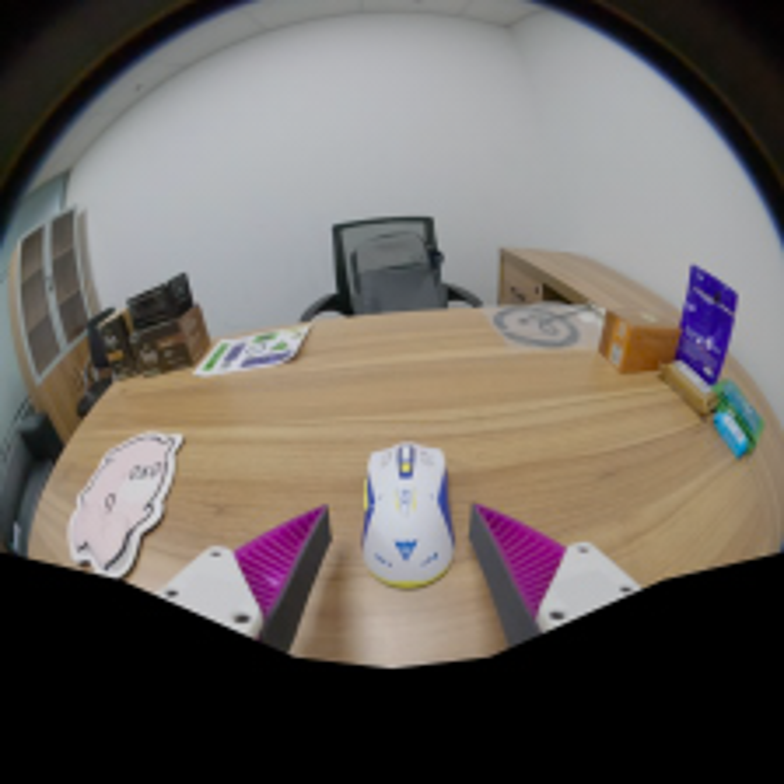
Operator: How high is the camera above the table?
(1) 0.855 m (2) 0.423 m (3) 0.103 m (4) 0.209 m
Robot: (4) 0.209 m
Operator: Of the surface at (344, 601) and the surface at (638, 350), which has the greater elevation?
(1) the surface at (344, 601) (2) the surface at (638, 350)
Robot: (2) the surface at (638, 350)
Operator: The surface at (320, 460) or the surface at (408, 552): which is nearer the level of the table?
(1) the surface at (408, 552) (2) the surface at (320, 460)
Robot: (2) the surface at (320, 460)
